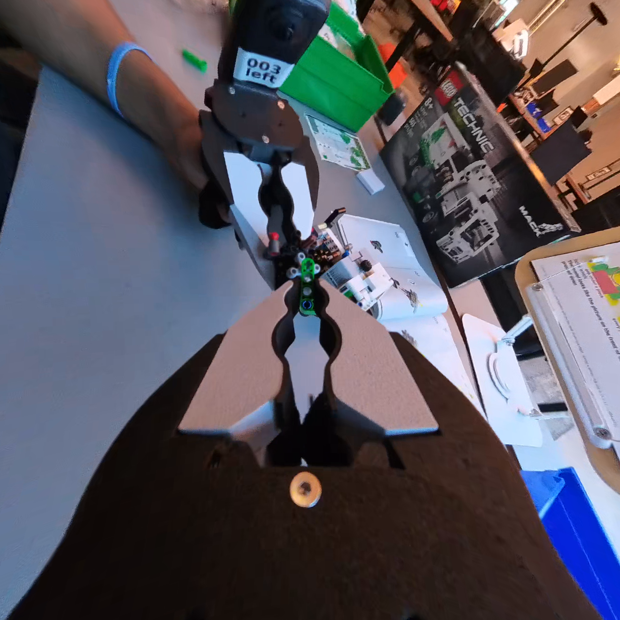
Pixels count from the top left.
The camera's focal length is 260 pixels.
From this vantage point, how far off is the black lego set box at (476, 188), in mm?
459 millimeters.

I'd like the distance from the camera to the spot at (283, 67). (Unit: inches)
7.4 inches.

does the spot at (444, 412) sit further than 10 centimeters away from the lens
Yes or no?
No.

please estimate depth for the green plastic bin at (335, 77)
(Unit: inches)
18.4 inches.

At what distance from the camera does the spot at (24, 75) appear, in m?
0.290 meters.

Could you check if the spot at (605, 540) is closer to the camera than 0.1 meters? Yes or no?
No.

